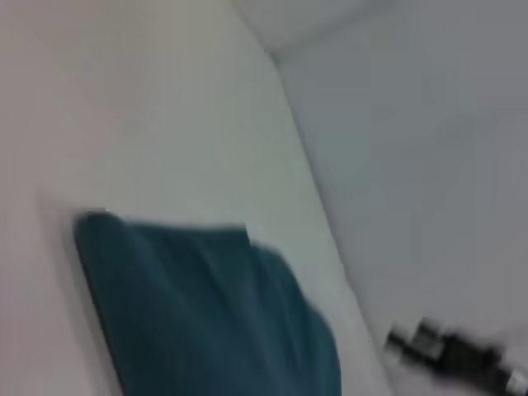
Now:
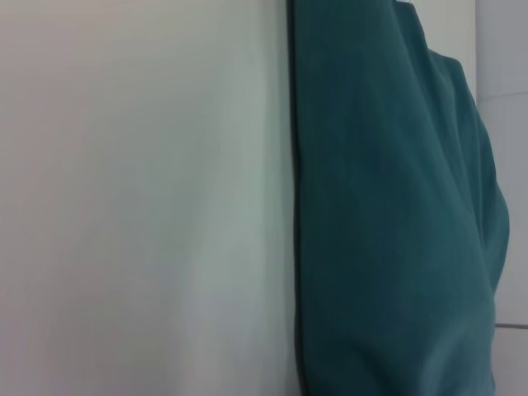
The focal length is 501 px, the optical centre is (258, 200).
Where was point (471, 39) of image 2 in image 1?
[298, 163]
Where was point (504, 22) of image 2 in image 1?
[321, 139]
